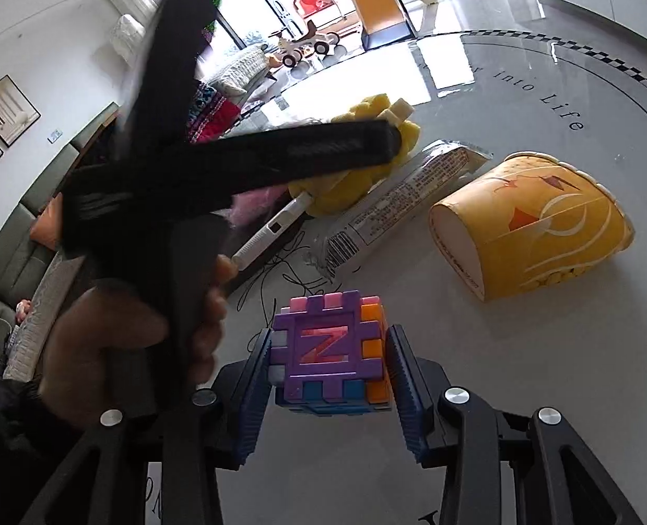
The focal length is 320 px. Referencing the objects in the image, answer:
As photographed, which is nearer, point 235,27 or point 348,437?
point 348,437

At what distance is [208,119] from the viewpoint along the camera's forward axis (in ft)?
5.62

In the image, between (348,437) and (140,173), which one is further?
(348,437)

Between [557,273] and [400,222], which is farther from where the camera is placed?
[400,222]

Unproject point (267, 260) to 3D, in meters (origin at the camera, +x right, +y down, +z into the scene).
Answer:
(-0.044, -0.002, 0.253)

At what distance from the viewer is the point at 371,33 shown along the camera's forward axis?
1982 millimetres

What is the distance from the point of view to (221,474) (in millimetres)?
160

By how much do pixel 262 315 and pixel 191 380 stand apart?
0.10m

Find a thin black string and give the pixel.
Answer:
(279, 270)

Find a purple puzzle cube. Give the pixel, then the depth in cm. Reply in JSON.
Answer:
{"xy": [331, 354], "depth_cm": 10.4}

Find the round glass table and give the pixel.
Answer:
[592,374]

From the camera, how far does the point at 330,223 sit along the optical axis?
24.1 cm

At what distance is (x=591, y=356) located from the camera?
99mm

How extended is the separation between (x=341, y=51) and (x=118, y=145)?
2751 mm

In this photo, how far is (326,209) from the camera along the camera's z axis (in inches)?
8.18

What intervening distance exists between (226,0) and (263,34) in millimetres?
664

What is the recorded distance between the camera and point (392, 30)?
1.82m

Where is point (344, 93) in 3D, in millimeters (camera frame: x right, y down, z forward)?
(28, -233, 399)

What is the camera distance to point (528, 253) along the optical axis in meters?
0.11

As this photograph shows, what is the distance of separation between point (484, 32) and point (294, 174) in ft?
1.46

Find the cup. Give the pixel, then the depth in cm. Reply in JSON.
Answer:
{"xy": [534, 223], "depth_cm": 11.2}
